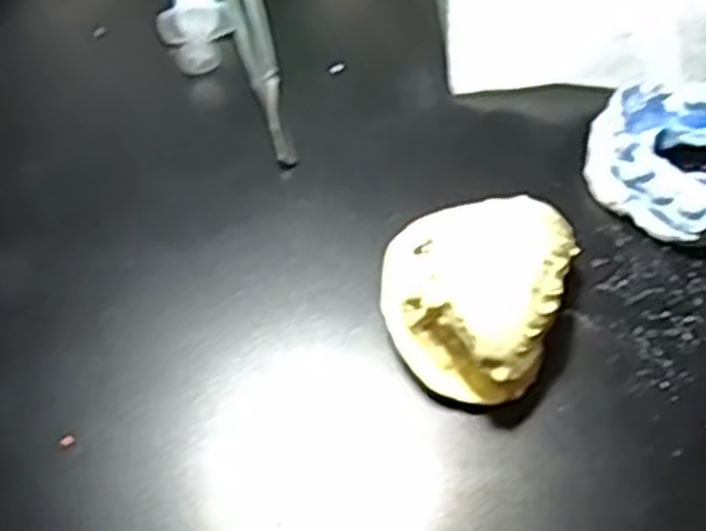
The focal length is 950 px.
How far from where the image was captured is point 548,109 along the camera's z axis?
38.4 cm

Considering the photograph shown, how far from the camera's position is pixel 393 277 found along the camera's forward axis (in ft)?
1.046

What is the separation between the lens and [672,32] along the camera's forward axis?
1.262 feet

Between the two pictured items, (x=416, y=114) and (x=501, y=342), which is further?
(x=416, y=114)

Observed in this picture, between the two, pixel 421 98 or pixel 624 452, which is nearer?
pixel 624 452

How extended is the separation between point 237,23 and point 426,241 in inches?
5.89

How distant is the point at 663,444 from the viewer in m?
0.306

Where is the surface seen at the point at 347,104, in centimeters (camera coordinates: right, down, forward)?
(-0.2, -6.5, 39.0)

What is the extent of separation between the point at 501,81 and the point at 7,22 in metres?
0.216

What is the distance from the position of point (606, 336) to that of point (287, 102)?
6.16 inches

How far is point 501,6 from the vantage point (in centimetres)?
39.9

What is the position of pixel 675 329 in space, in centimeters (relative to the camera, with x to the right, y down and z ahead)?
(11.2, 2.2, 32.8)

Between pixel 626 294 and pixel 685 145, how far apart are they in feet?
0.217

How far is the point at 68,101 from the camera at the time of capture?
1.309ft

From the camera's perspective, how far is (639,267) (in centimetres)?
34.3

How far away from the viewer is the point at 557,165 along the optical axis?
372 mm

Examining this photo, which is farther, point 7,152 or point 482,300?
point 7,152

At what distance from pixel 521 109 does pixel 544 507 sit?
0.542 feet

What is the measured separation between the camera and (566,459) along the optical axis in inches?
12.01

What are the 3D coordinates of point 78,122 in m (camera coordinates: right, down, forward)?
(-0.112, -0.058, 0.394)

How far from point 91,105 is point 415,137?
0.135 metres
